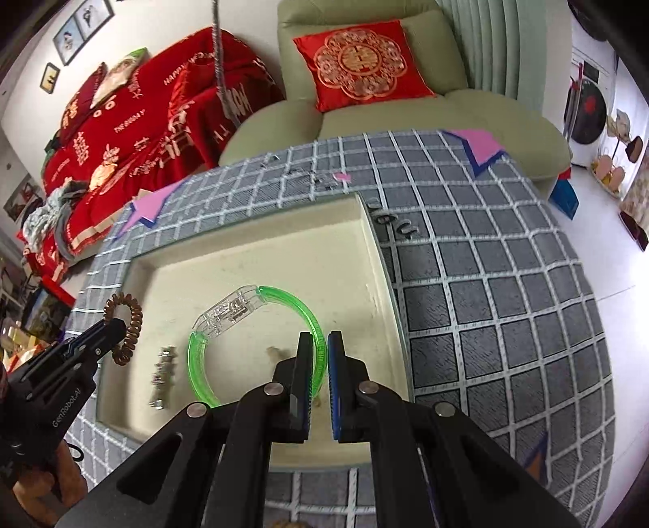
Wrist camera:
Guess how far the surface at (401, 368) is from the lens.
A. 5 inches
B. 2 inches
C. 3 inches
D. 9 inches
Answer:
A.
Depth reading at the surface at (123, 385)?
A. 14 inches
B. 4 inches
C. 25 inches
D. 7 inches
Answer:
D.
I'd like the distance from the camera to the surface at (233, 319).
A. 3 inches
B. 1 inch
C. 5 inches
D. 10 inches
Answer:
C.
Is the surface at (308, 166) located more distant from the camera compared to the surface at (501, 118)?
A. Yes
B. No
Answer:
B.
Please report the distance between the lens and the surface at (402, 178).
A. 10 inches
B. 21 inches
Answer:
A.
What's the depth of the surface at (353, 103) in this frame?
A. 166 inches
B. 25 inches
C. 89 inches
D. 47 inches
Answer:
B.
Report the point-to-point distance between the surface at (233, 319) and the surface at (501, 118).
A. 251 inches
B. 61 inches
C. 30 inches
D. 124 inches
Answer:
C.
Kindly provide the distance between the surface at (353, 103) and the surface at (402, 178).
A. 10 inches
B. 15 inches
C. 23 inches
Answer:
C.
